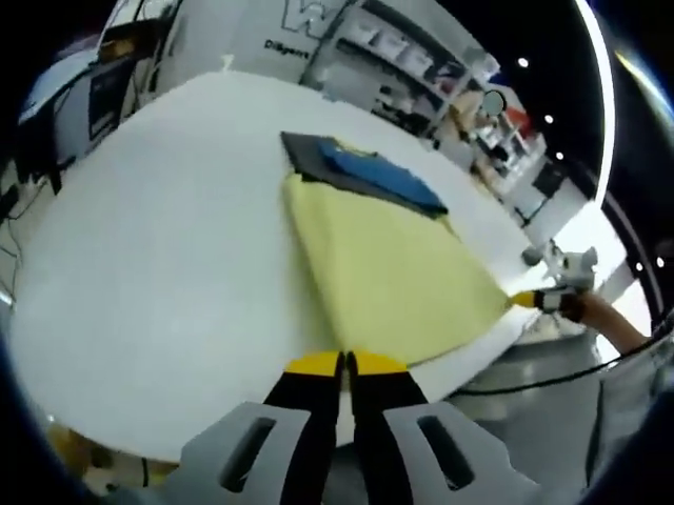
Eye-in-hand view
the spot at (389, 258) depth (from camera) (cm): 26.1
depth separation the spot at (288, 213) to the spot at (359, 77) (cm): 124.8
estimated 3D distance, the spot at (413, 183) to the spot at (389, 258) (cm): 26.8
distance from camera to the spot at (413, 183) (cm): 45.4
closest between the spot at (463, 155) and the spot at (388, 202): spot at (388, 202)
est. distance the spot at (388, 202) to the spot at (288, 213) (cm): 18.9
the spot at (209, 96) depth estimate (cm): 37.7
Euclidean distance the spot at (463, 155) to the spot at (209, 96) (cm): 180.1
